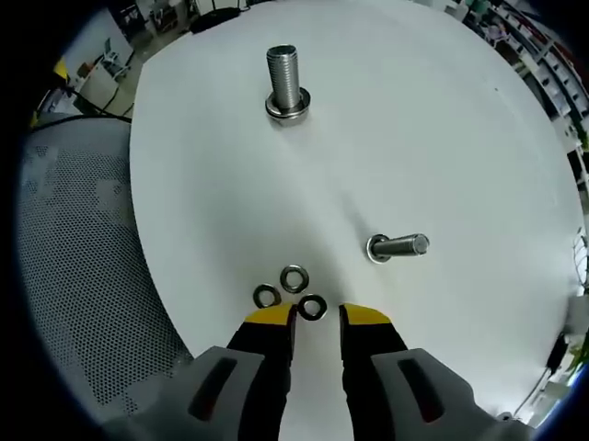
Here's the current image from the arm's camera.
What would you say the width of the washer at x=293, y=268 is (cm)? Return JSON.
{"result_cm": 1.9}
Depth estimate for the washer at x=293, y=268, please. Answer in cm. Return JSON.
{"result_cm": 12.8}
